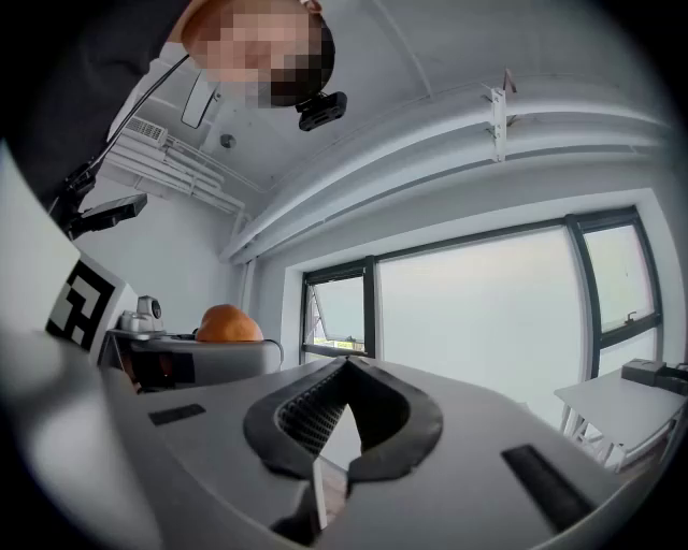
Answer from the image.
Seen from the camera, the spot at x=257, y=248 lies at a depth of 1674 mm.
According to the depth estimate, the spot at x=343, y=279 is 1631 mm from the camera.
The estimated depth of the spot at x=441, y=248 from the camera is 1136 mm.
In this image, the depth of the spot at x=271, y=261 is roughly 1994 mm.
